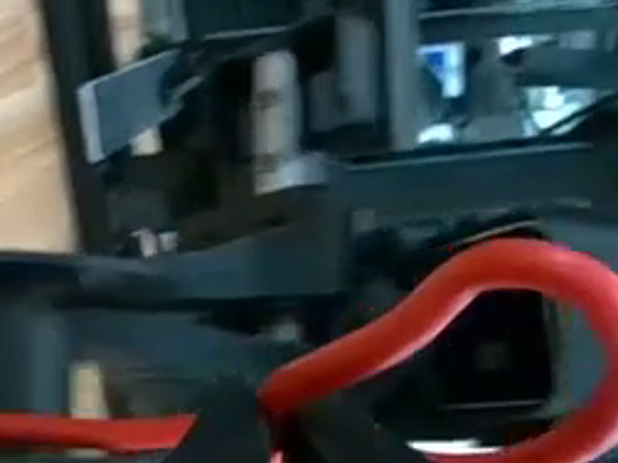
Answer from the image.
distant one of the surface at [252, 454], the surface at [212, 375] ... the surface at [212, 375]
distance from camera to the surface at [94, 321] ... 6.9 in
camera proximity the surface at [45, 198] vs the surface at [87, 314] ... the surface at [87, 314]
